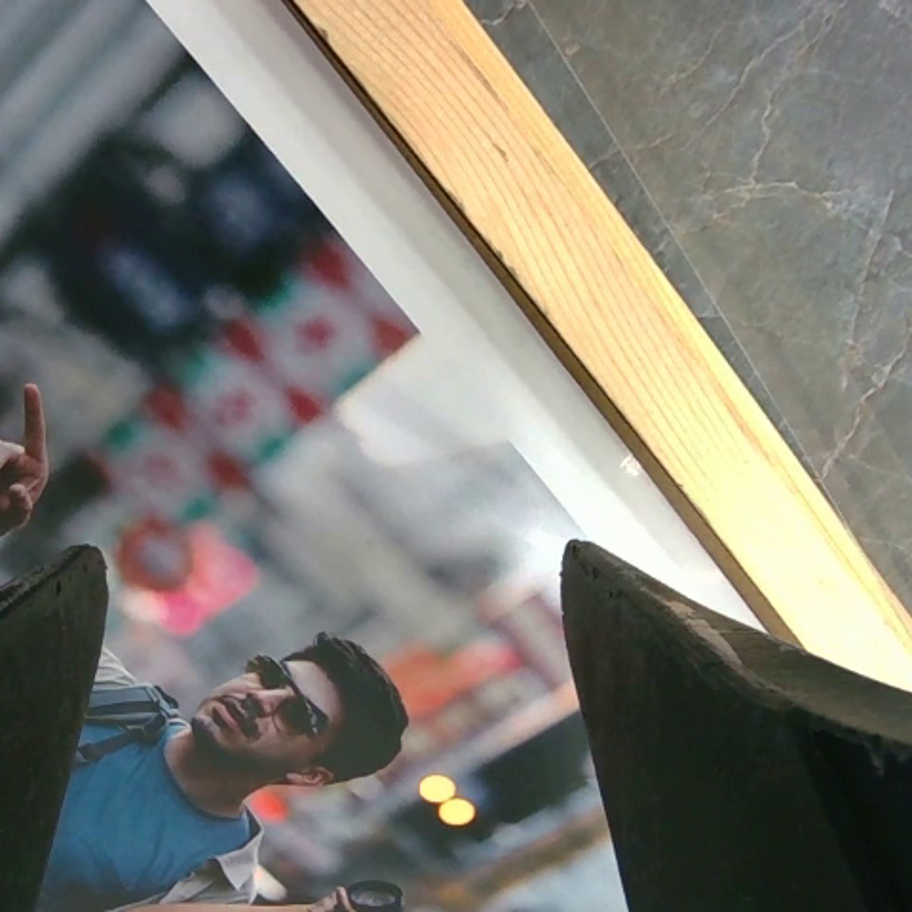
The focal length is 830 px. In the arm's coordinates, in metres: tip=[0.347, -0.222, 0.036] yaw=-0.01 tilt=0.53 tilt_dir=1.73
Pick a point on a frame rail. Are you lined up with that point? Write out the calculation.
Frame rail: pixel (643, 361)
Where the gripper would land: (339, 513)
Error right in the image ≈ 0.053 m
Error up in the image ≈ 0.037 m
Image right, in the arm's axes = (cos(yaw), sin(yaw)) = (cos(-0.01), sin(-0.01)) = (1.000, -0.010)
Image up, in the arm's axes = (-sin(yaw), cos(yaw)) = (0.010, 1.000)
Move = error right × image right + error up × image up = 0.053 × (1.000, -0.010) + 0.037 × (0.010, 1.000) = (0.053, 0.036) m
Target = tip + move = (0.347, -0.222) + (0.053, 0.036) = (0.400, -0.186) m
Distance to move = √(0.053² + 0.036²) = 0.064 m
Lined up (within 0.02 m)? 0.064 ≥ 0.02, so no
